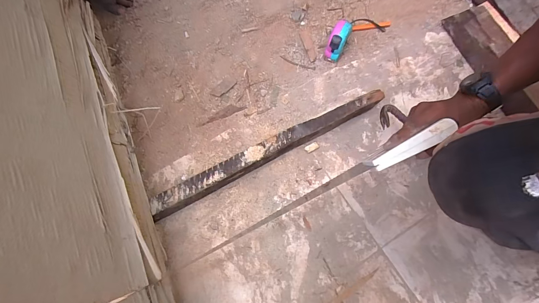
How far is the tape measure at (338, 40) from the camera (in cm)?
65.4
